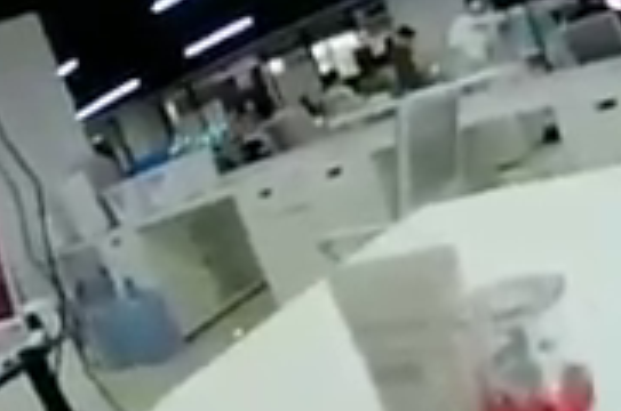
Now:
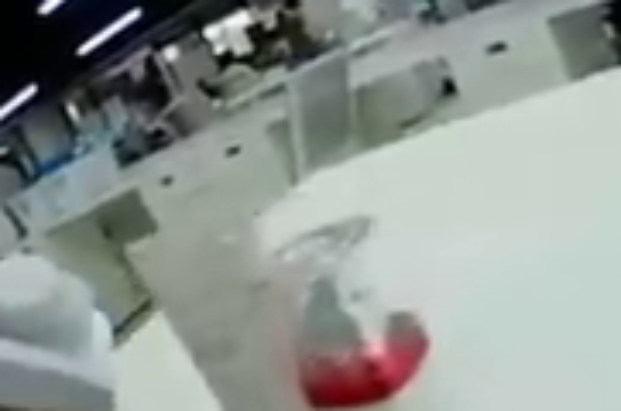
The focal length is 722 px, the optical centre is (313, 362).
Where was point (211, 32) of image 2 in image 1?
[317, 50]
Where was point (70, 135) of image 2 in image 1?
[167, 133]
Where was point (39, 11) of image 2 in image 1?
[152, 9]
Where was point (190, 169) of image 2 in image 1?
[289, 184]
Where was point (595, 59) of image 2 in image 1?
out of view
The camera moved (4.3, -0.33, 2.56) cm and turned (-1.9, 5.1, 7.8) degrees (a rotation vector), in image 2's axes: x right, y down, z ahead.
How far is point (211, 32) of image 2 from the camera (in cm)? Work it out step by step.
Same point in image 1: (317, 50)
Lens distortion: too large to triangulate
Depth ≈ 506.8 cm
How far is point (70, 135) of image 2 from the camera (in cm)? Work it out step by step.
Same point in image 1: (167, 133)
Lens distortion: too large to triangulate
Depth ≈ 500.4 cm
